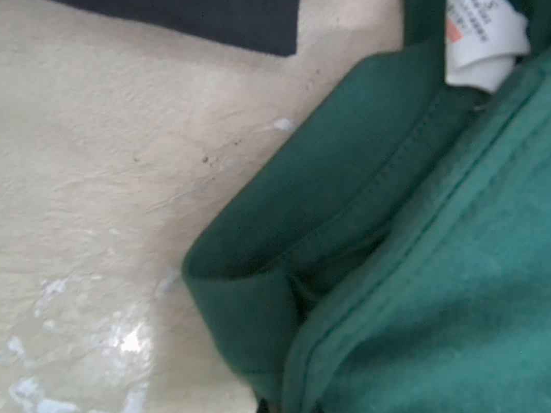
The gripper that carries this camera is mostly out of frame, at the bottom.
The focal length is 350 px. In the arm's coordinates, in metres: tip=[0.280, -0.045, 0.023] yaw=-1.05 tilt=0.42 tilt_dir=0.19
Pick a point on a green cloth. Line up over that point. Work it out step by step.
Green cloth: pixel (518, 281)
Spot straight below the gripper: (281, 369)
Offset right in the image ≈ 0.061 m
Offset up in the image ≈ 0.030 m
Image right, in the arm's axes = (cos(yaw), sin(yaw)) = (cos(-1.05), sin(-1.05)) = (0.498, -0.867)
Image up, in the arm's axes = (-sin(yaw), cos(yaw)) = (0.867, 0.498)
Move = offset right * image right + offset up * image up = 0.061 * (0.498, -0.867) + 0.030 * (0.867, 0.498) = (0.056, -0.038) m
Goal = tip + move = (0.280, -0.045) + (0.056, -0.038) = (0.336, -0.083) m
Length of the move = sqrt(0.056^2 + (-0.038)^2) = 0.068 m
Already lined up (within 0.02 m)? 0.068 >= 0.02, so no
